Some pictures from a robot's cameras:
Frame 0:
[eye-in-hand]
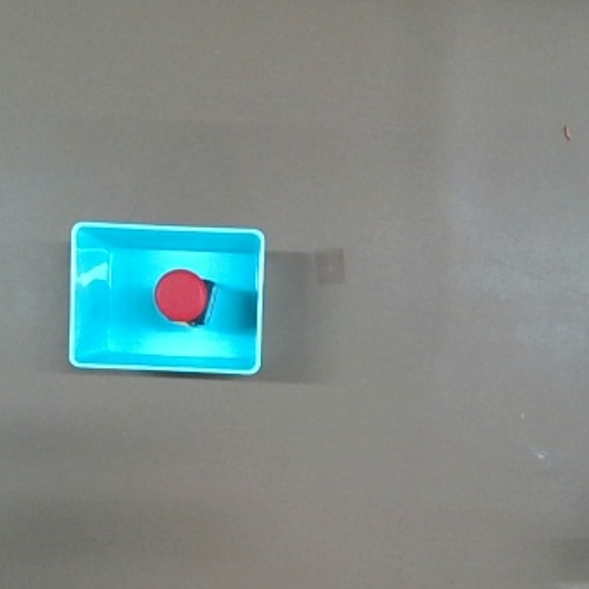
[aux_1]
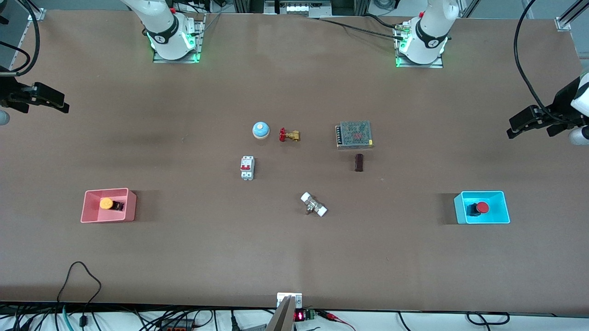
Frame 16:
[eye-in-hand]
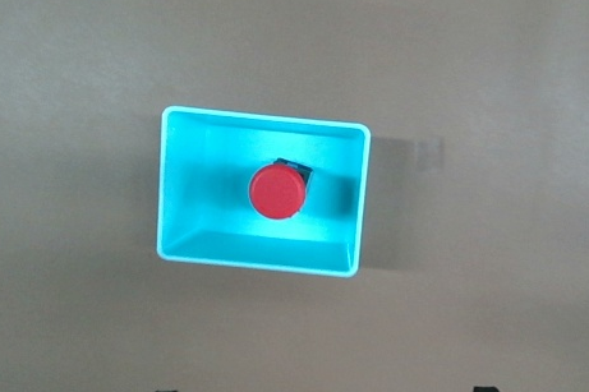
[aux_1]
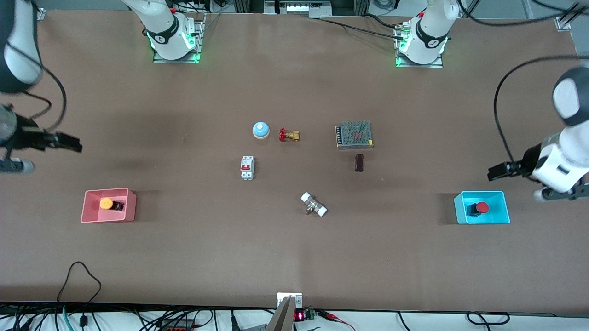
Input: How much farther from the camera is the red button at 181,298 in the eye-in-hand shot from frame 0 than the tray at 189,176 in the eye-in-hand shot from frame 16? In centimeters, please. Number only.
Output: 10.9
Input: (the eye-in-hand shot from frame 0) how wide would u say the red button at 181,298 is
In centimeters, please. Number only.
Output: 4.1
